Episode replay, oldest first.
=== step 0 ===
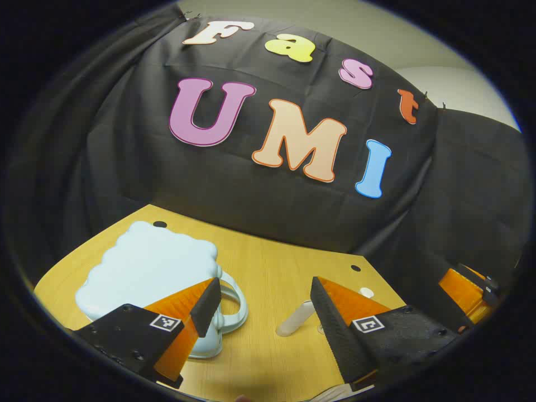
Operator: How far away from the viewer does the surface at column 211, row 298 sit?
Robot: About 11.5 centimeters.
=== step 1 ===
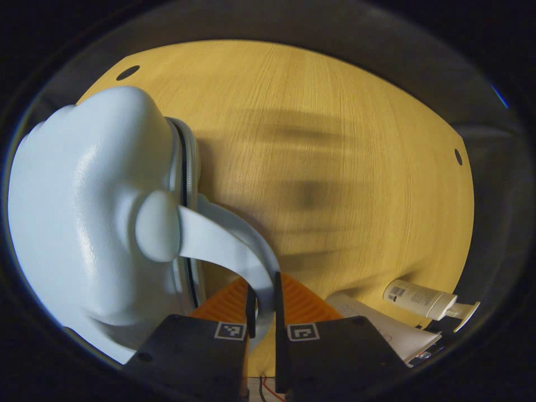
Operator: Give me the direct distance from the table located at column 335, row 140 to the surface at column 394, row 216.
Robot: About 14.8 centimeters.
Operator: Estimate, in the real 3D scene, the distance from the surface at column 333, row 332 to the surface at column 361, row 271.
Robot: About 17.3 centimeters.
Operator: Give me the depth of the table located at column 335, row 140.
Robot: About 20.8 centimeters.
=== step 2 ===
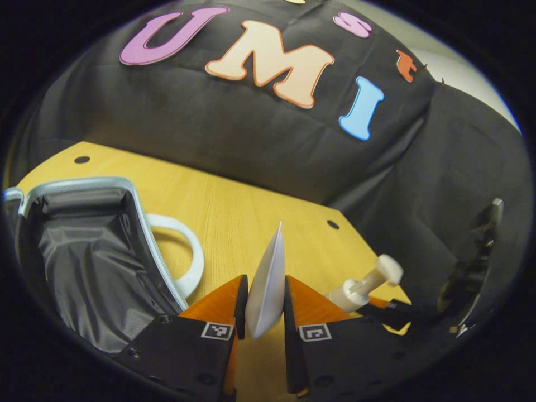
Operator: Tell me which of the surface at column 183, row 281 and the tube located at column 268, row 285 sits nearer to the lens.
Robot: The tube located at column 268, row 285.
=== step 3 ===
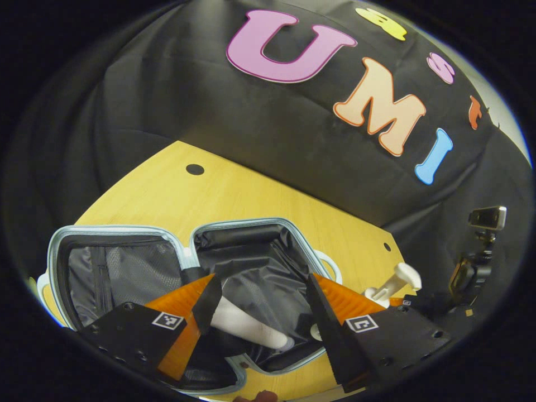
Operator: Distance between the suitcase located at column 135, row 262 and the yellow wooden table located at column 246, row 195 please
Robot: About 36.3 centimeters.
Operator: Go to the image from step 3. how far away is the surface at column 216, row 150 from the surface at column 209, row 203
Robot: About 25.1 centimeters.
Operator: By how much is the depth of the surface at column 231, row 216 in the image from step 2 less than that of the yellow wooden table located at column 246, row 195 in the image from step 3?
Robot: 11.1 centimeters.
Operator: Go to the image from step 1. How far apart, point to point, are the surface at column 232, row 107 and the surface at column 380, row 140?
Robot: About 22.1 centimeters.
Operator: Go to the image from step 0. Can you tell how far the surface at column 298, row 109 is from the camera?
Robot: About 58.1 centimeters.
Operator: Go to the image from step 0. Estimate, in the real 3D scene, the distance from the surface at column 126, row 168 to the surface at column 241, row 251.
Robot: About 65.0 centimeters.
